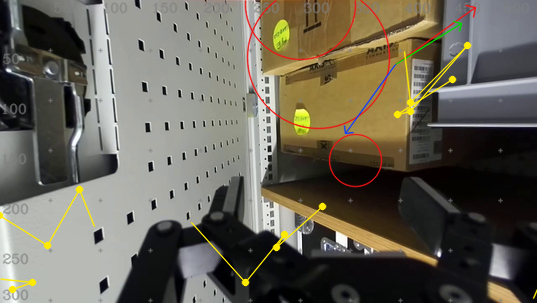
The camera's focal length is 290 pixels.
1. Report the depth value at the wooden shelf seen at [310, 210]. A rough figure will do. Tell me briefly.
It's 54 centimeters away.
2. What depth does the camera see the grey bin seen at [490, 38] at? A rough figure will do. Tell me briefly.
Looks like 29 centimeters.
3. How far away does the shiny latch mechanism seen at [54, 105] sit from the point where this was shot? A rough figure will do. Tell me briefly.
Depth: 17 centimeters.
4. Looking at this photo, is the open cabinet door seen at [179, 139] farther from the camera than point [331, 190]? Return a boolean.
false
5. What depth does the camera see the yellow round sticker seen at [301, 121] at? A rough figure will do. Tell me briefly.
It's about 65 centimeters away.
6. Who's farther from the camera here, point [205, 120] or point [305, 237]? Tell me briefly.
The farther one is point [305, 237].
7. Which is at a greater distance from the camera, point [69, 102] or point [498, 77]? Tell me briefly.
Point [498, 77] is more distant.
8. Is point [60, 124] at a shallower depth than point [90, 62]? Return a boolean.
true
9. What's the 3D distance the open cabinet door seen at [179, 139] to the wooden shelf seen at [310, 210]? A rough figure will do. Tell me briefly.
My estimate is 30 centimeters.
